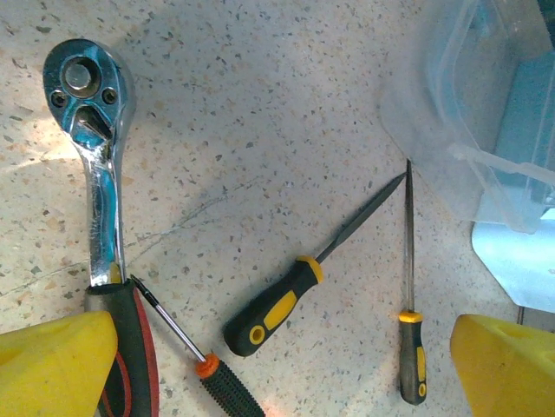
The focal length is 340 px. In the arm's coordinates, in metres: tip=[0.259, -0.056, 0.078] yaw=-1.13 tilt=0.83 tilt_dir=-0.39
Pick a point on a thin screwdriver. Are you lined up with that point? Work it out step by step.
Thin screwdriver: at (218, 378)
Going straight down, the gripper lands at: (184, 292)
Gap right in the picture: about 0.012 m
Gap up in the picture: about -0.036 m
Picture right, in the arm's axes = (cos(yaw), sin(yaw)) = (cos(-1.13), sin(-1.13)) = (0.427, -0.904)
Picture up, in the arm's axes = (-sin(yaw), cos(yaw)) = (0.904, 0.427)
Move = gap right * picture right + gap up * picture up = 0.012 * (0.427, -0.904) + (-0.036) * (0.904, 0.427) = (-0.027, -0.026) m
Target = tip + move = (0.259, -0.056) + (-0.027, -0.026) = (0.232, -0.082) m
Distance to move = sqrt((-0.027)^2 + (-0.026)^2) = 0.037 m
Lined up (within 0.02 m)? 0.037 >= 0.02, so no
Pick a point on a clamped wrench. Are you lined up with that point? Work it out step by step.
Clamped wrench: at (88, 82)
Going straight down, the gripper lands at: (184, 292)
Gap right in the picture: about -0.043 m
Gap up in the picture: about 0.076 m
Picture right, in the arm's axes = (cos(yaw), sin(yaw)) = (cos(-1.13), sin(-1.13)) = (0.427, -0.904)
Picture up, in the arm's axes = (-sin(yaw), cos(yaw)) = (0.904, 0.427)
Move = gap right * picture right + gap up * picture up = -0.043 * (0.427, -0.904) + 0.076 * (0.904, 0.427) = (0.050, 0.071) m
Target = tip + move = (0.259, -0.056) + (0.050, 0.071) = (0.309, 0.015) m
Distance to move = sqrt(0.050^2 + 0.071^2) = 0.087 m
Lined up (within 0.02 m)? 0.087 >= 0.02, so no
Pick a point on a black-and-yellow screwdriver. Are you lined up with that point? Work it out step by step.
Black-and-yellow screwdriver: at (249, 329)
Going straight down, the gripper lands at: (184, 292)
Gap right in the picture: about 0.024 m
Gap up in the picture: about -0.017 m
Picture right, in the arm's axes = (cos(yaw), sin(yaw)) = (cos(-1.13), sin(-1.13)) = (0.427, -0.904)
Picture up, in the arm's axes = (-sin(yaw), cos(yaw)) = (0.904, 0.427)
Move = gap right * picture right + gap up * picture up = 0.024 * (0.427, -0.904) + (-0.017) * (0.904, 0.427) = (-0.005, -0.029) m
Target = tip + move = (0.259, -0.056) + (-0.005, -0.029) = (0.254, -0.085) m
Distance to move = sqrt((-0.005)^2 + (-0.029)^2) = 0.029 m
Lined up (within 0.02 m)? 0.029 >= 0.02, so no
